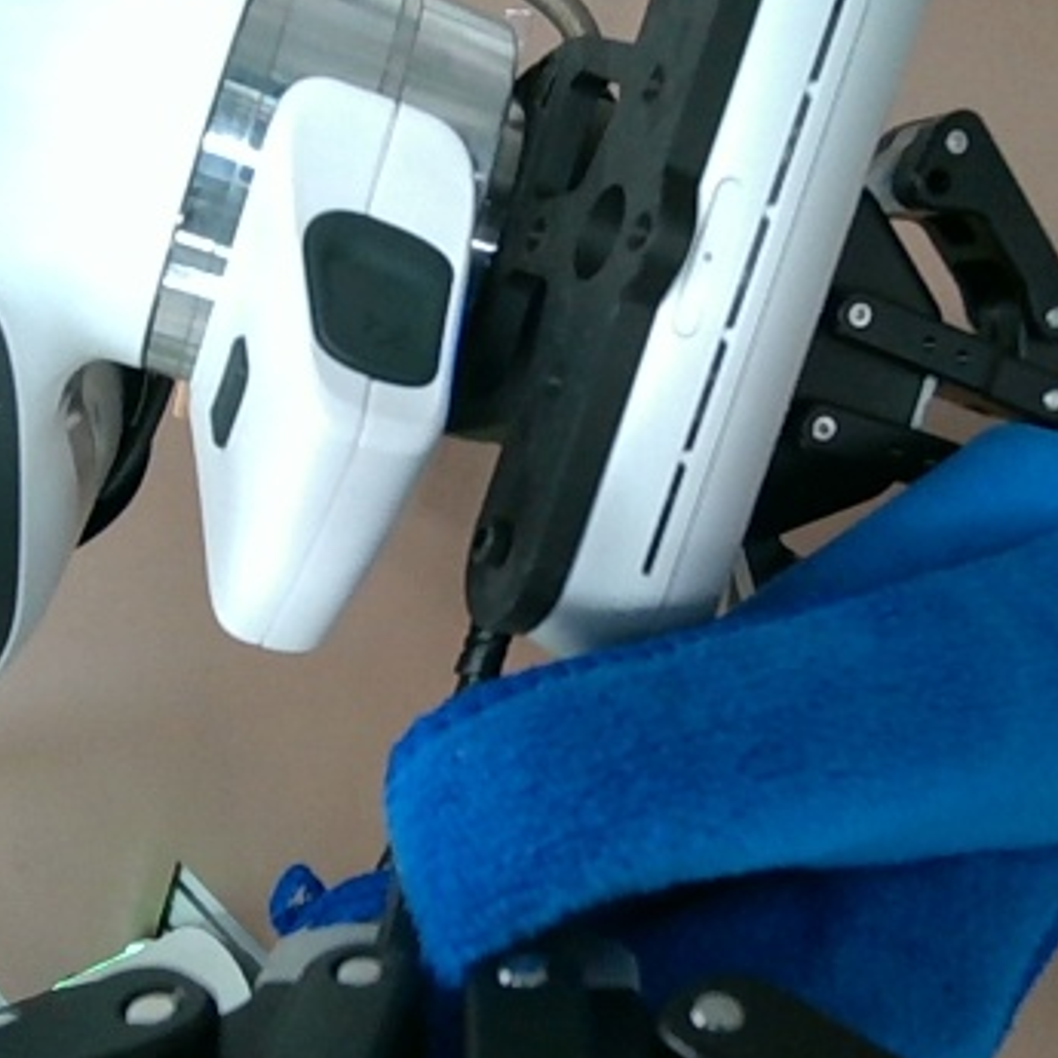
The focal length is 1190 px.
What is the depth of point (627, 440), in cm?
17.4
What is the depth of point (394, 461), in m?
0.172
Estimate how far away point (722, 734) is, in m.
0.150
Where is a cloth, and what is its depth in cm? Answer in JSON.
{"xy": [860, 792], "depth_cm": 15.1}
